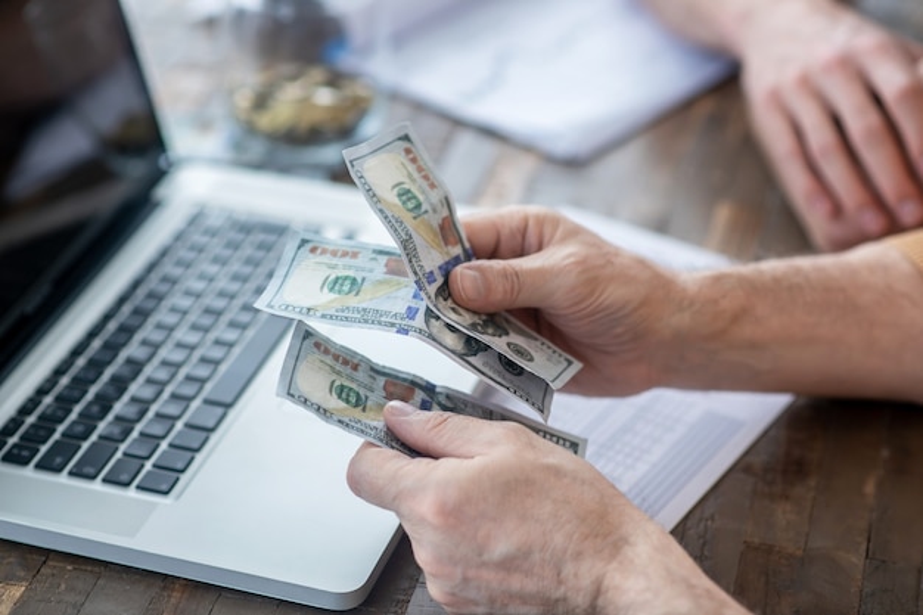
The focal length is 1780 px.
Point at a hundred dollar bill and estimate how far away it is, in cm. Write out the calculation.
Pixel: (373, 388)
Edges: (282, 367), (586, 444)
Size in the image = sqrt((586 - 282)^2 + (444 - 367)^2) = 314 px
True size: about 14.0 cm
Depth = focal length * true size / size in the image = 1780 * 14.0 / 314 = 79.4 cm
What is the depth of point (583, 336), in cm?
87.1
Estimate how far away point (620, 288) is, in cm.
84.9
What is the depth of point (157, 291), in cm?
94.3
